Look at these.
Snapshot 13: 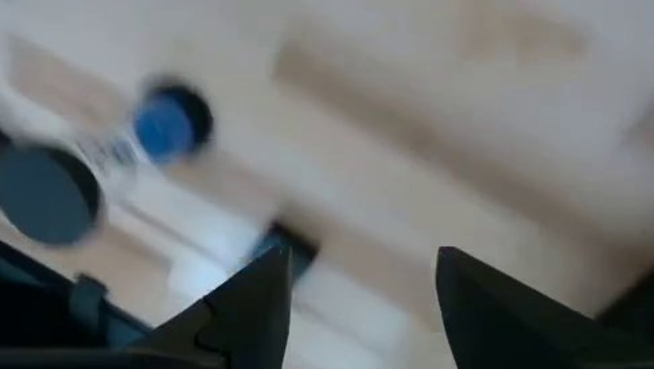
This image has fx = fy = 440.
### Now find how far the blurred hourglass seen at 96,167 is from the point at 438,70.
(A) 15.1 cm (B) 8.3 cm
A

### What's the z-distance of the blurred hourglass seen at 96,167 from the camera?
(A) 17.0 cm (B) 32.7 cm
A

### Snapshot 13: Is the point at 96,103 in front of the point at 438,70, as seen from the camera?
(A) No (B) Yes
A

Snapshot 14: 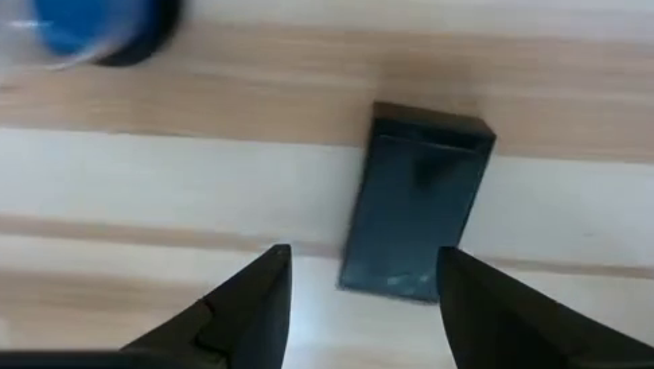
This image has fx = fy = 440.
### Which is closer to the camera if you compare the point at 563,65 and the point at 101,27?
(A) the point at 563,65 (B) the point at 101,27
B

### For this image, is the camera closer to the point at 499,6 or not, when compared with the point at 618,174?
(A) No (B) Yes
B

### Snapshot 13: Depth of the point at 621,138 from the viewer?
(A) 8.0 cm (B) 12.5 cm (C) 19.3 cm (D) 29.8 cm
C

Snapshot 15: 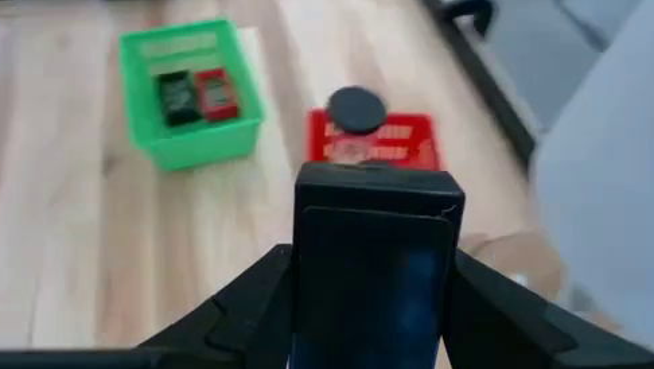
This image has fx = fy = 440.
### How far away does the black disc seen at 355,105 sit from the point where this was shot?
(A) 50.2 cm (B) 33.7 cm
B

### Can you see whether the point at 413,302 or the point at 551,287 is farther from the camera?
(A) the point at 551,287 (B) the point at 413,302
A

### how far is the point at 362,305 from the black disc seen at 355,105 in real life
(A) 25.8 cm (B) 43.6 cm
A

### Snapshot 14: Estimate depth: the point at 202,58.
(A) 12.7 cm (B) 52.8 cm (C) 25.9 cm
A

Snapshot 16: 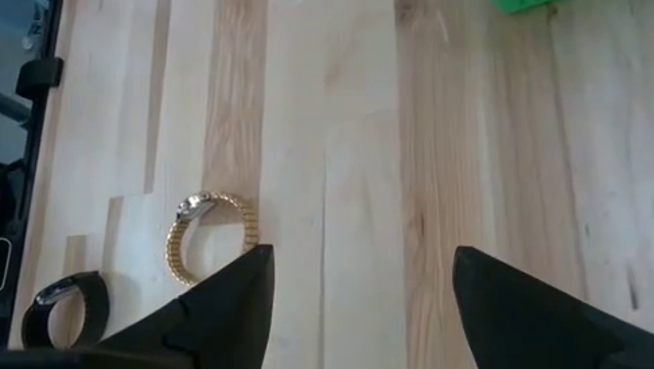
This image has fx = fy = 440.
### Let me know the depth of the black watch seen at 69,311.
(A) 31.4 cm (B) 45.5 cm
A

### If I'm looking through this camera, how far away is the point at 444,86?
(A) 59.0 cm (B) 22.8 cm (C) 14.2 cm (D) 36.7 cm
B

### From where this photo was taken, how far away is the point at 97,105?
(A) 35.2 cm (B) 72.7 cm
A

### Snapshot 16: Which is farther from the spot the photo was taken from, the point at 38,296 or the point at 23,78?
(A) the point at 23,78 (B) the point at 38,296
A

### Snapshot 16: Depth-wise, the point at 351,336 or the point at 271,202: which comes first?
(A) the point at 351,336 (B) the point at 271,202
A

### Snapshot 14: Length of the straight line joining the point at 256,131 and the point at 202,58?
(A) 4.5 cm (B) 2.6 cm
B

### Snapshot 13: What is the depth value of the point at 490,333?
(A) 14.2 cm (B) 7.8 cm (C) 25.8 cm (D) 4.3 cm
B

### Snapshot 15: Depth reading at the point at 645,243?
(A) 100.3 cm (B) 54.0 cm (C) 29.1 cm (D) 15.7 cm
D

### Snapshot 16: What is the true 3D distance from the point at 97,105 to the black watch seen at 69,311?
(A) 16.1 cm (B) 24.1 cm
A

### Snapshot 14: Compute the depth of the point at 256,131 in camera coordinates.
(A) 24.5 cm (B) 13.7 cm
B

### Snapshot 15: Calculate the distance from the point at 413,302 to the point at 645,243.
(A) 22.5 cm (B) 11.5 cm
B

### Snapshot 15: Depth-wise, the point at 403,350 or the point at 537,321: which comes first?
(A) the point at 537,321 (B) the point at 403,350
A

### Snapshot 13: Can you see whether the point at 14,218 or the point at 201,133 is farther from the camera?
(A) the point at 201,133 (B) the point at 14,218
A

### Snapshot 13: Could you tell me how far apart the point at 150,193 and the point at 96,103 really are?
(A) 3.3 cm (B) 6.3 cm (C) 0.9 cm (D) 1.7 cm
B

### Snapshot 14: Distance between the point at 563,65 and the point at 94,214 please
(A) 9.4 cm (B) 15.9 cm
B

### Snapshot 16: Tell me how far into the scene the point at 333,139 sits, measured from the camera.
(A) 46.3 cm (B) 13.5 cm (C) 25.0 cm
C

